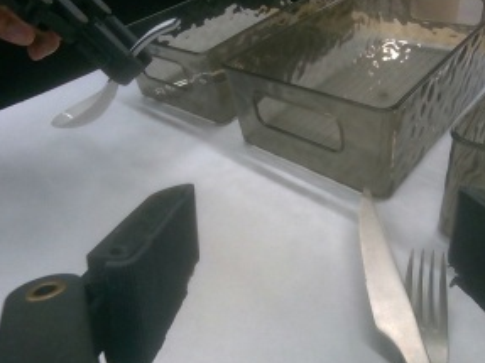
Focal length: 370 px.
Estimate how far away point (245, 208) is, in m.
0.278
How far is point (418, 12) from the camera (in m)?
0.426
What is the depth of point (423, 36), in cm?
43.9
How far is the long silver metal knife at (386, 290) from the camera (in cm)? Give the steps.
Actual size ≈ 1.9 cm
Endpoints: (369, 297), (403, 285)
Apparent size = √((403 - 369)² + (297 - 285)²) = 36 px
Depth = focal length × actual size / apparent size = 370 × 1.9 / 36 = 19.5 cm
